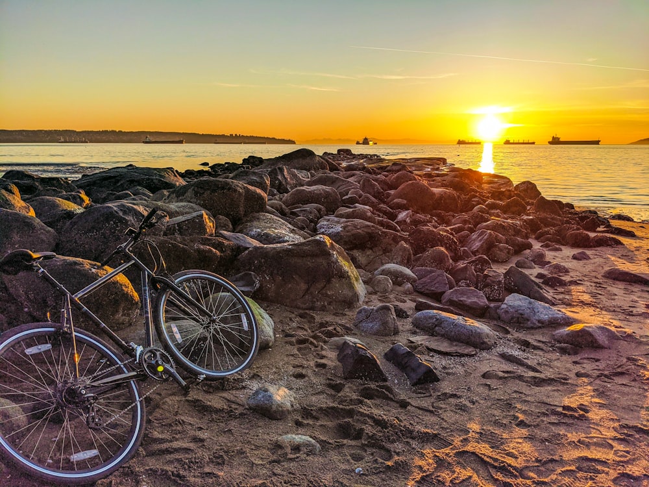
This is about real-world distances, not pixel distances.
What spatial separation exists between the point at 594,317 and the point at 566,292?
1326 millimetres

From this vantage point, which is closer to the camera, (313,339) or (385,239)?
(313,339)

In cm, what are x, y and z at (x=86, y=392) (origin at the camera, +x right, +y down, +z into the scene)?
(-177, 111, 311)

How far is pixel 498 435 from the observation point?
3619 millimetres

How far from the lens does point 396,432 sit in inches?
141

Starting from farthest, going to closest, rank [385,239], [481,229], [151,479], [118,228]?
[481,229] → [385,239] → [118,228] → [151,479]

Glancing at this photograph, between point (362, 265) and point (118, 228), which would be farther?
point (362, 265)

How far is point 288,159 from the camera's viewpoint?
76.7 ft

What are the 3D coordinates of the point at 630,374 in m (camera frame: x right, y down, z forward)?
(3.41, 1.47, 4.67)

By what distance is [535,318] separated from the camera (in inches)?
236

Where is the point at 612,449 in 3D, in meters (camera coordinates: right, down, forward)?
(2.39, 1.71, 3.47)

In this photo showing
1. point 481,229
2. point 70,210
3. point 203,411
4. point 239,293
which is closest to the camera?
point 203,411

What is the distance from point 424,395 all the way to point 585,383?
1835mm

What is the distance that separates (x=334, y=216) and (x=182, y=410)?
7253mm

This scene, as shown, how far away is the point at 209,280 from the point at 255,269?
1.41 meters

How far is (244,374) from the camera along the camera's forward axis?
4.35 meters

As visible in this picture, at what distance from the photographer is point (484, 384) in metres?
4.44

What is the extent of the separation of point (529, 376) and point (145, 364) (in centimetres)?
394

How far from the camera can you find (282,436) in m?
3.47

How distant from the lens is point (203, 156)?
62.2 meters

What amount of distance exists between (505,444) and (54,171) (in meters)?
38.7

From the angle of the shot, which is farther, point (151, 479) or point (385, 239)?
point (385, 239)

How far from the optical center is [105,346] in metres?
3.32
